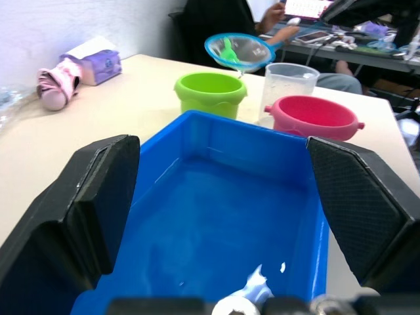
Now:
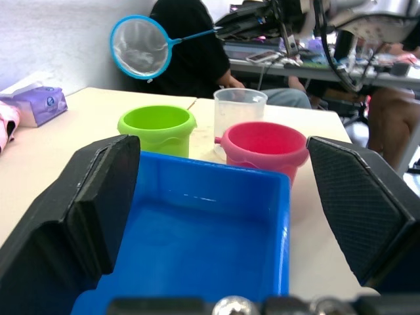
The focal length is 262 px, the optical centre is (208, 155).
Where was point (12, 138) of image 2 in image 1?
[76, 93]
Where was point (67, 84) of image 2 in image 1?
[121, 49]
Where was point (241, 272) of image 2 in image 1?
[279, 228]
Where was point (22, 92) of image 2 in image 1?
[85, 52]
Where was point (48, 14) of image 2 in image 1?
out of view
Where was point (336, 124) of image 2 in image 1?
[386, 113]
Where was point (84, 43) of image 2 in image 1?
[140, 10]
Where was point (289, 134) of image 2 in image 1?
[338, 110]
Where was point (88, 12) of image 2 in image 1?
out of view
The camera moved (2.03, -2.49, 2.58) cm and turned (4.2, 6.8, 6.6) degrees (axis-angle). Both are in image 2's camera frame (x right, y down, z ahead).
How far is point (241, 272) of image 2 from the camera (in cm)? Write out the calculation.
Same point in image 1: (279, 228)
Lens distortion: small
Without the rotation = (279, 228) rotated by (-4.2, -6.8, -6.6) degrees = (257, 240)
Parallax in y = 240 - 272 = -32 px
Pixels from centre = 240 - 155 = 85 px
Depth = (focal length * move down - pixels from centre * move ahead) / parallax = (262 * (-2.49) - 85 * 2.58) / (-32) = (-652.38 - 219.3) / (-32) = -871.68 / (-32) = 27.2 cm
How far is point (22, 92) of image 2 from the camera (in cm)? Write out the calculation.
Same point in image 1: (85, 52)
Lens distortion: small
Without the rotation = (85, 52) rotated by (-4.2, -6.8, -6.6) degrees = (38, 85)
Parallax in x = 38 - 22 = 16 px
Pixels from centre = 38 - 208 = -170 px
Depth = (focal length * move right - pixels from centre * move ahead) / parallax = (262 * 2.03 - (-170) * 2.58) / 16 = (531.86 - (-438.6)) / 16 = 970.46 / 16 = 60.7 cm
